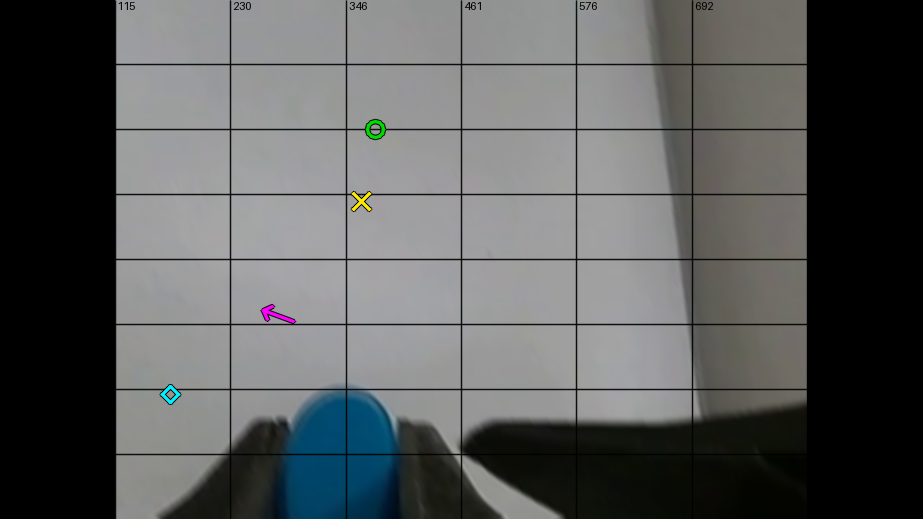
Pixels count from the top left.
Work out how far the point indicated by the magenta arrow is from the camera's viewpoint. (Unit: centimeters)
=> 42.4
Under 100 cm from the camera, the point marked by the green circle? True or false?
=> true
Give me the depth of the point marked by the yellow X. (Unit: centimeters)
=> 49.3
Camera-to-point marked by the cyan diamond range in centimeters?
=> 37.5
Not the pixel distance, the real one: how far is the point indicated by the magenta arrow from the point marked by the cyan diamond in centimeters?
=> 6.5
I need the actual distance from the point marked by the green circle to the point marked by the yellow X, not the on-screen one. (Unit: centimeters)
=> 4.3
